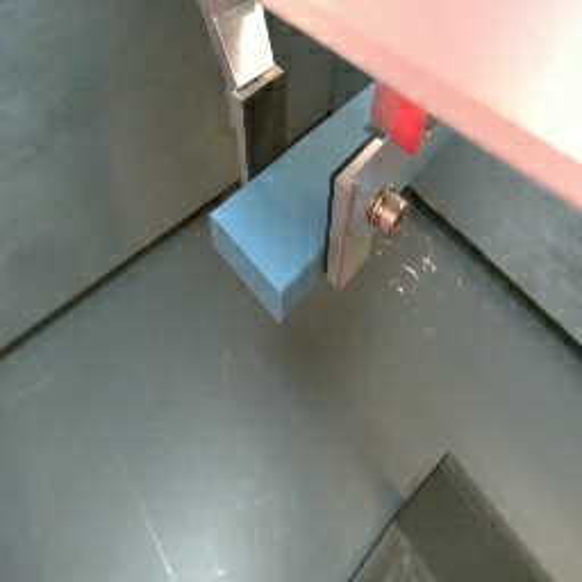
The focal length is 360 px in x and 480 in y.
point [371, 298] distance from viewpoint: 0.249 m
point [201, 339] distance from viewpoint: 0.235 m
point [455, 98] distance from viewpoint: 0.063 m
point [458, 169] distance from viewpoint: 0.261 m
point [107, 242] distance from viewpoint: 0.245 m
point [421, 326] distance from viewpoint: 0.241 m
